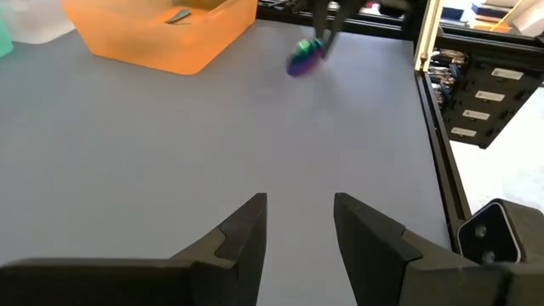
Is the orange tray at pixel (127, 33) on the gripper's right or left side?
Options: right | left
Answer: left
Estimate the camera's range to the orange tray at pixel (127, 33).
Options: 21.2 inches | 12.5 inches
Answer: 12.5 inches
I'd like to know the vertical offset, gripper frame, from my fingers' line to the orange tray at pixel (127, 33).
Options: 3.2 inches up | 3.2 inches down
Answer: 3.2 inches up
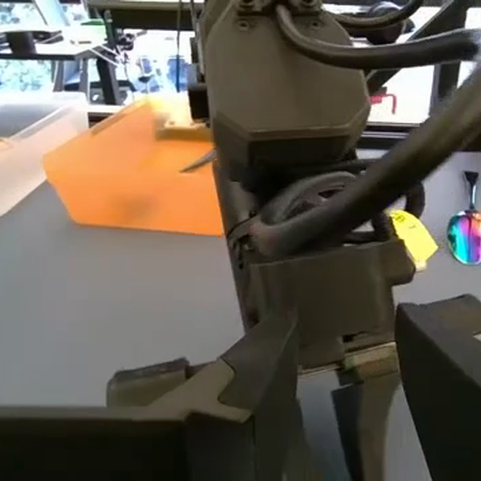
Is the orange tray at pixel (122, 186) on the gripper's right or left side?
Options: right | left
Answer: left
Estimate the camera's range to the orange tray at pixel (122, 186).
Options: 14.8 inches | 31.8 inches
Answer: 14.8 inches
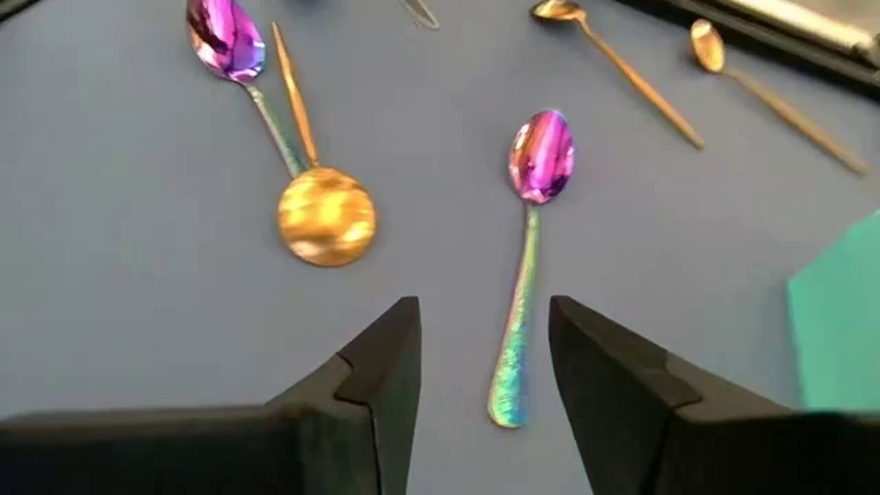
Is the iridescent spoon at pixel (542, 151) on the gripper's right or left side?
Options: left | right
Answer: right
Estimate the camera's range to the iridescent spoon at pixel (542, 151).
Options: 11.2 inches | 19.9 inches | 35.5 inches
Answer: 11.2 inches
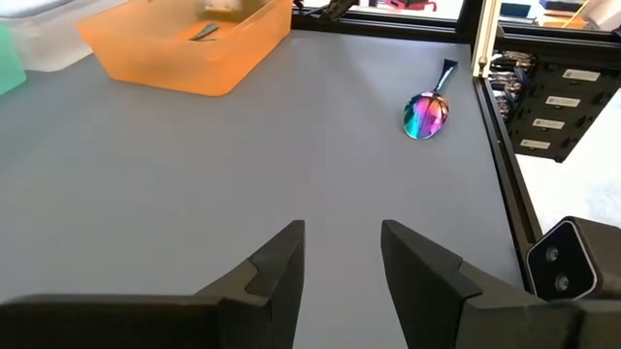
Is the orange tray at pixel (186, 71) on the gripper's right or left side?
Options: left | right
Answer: left
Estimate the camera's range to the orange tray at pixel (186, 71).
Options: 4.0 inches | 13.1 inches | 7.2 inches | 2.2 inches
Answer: 13.1 inches
